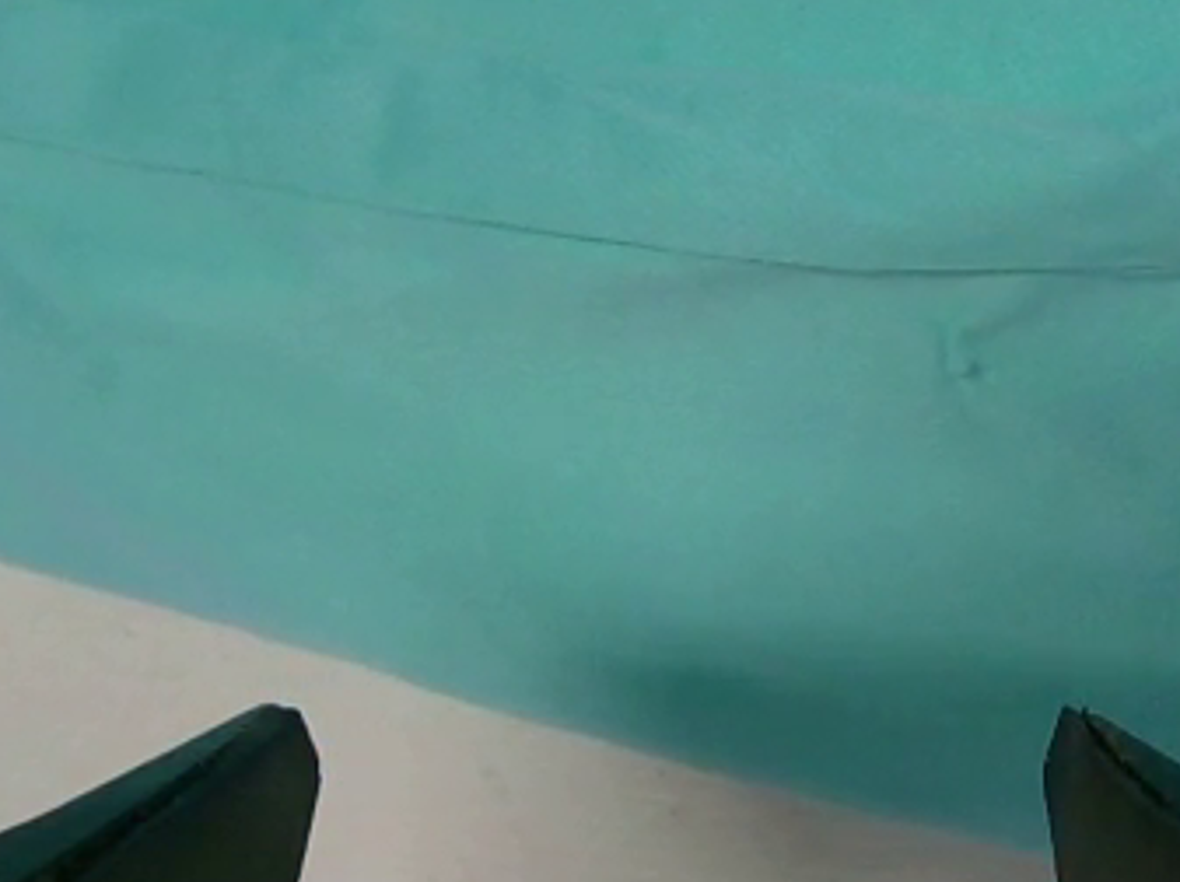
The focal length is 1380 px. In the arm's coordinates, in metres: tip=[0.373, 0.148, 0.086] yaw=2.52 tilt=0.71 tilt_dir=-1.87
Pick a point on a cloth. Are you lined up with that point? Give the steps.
Cloth: at (786, 257)
Spot straight below the gripper: (823, 595)
Error right in the image ≈ -0.006 m
Error up in the image ≈ 0.053 m
Image right, in the arm's axes = (cos(yaw), sin(yaw)) = (cos(2.52), sin(2.52)) = (-0.813, 0.582)
Image up, in the arm's axes = (-sin(yaw), cos(yaw)) = (-0.582, -0.813)
Move = error right * image right + error up * image up = -0.006 * (-0.813, 0.582) + 0.053 * (-0.582, -0.813) = (-0.026, -0.047) m
Goal = tip + move = (0.373, 0.148) + (-0.026, -0.047) = (0.347, 0.101) m
Distance to move = sqrt((-0.026)^2 + (-0.047)^2) = 0.054 m
Lined up (within 0.02 m)? 0.054 >= 0.02, so no
